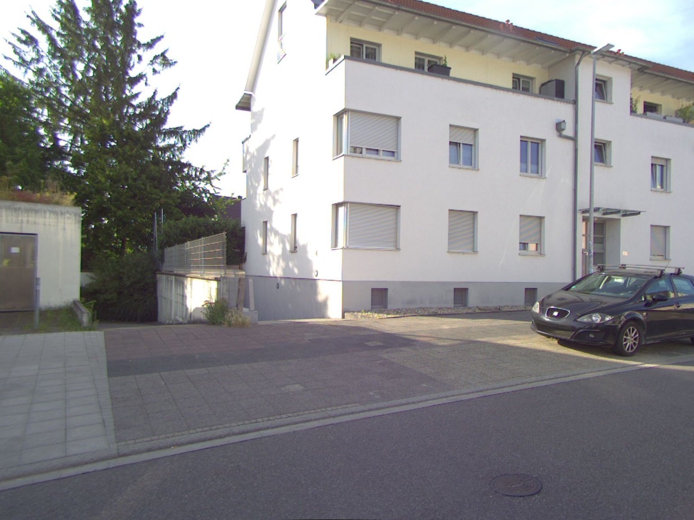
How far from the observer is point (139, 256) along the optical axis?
72.1ft

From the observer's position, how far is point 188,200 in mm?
31581

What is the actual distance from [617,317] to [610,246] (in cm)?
1169

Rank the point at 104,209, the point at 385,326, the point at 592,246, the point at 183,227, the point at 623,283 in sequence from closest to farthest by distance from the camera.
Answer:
the point at 385,326
the point at 623,283
the point at 592,246
the point at 183,227
the point at 104,209

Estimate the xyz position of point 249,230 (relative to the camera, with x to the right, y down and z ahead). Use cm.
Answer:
(-471, -136, 2038)

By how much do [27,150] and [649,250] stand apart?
94.6ft

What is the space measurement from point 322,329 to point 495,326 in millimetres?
4069

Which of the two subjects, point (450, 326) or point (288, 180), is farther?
point (288, 180)

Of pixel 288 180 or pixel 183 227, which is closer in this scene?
pixel 288 180

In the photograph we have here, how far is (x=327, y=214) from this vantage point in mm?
13620

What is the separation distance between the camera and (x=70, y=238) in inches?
461

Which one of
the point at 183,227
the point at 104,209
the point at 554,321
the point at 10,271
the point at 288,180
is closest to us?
the point at 554,321

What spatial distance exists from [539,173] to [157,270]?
17266mm

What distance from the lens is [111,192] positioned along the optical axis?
22.1 meters

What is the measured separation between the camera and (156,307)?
2075 cm

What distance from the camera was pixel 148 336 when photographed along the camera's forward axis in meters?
7.69

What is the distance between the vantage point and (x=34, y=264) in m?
11.2

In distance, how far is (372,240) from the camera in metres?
13.5

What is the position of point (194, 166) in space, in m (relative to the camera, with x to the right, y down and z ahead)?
(-10.12, -5.99, 28.12)

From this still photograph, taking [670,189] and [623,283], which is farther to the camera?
[670,189]

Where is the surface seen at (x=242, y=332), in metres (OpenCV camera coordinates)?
(-2.06, 1.37, 8.31)

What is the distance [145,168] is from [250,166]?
7.84 m

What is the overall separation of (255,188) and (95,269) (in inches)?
368
